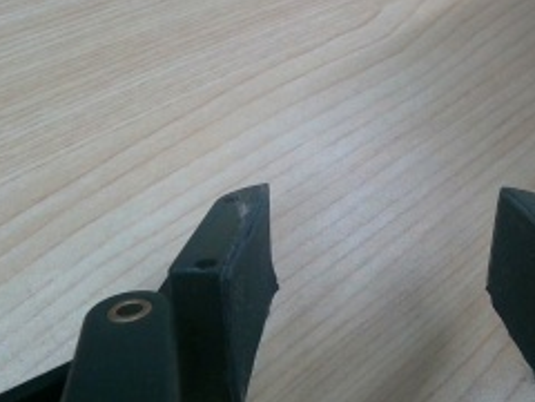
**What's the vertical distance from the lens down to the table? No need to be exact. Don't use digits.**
Twelve centimetres

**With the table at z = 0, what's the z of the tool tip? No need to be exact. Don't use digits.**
Two centimetres

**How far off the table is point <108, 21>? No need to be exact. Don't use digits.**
Zero centimetres

